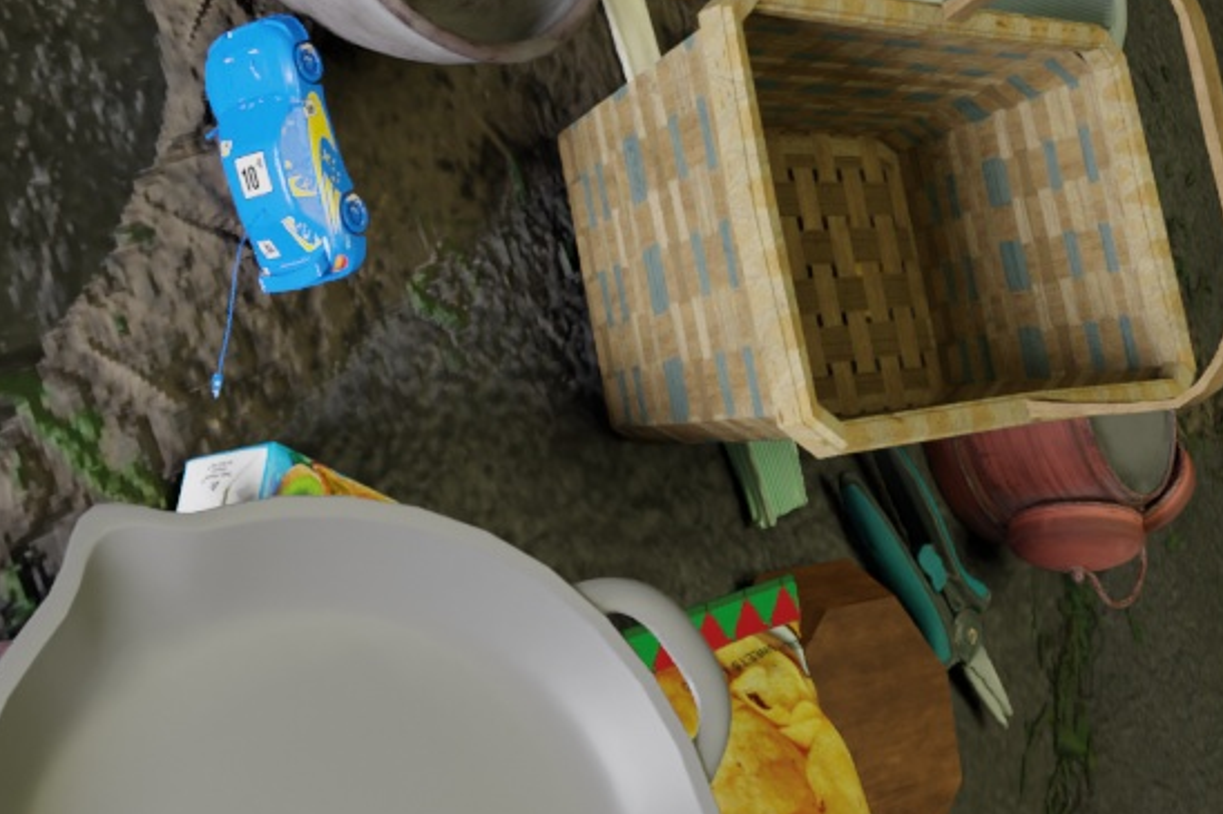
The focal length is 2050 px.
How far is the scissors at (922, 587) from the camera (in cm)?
81.1
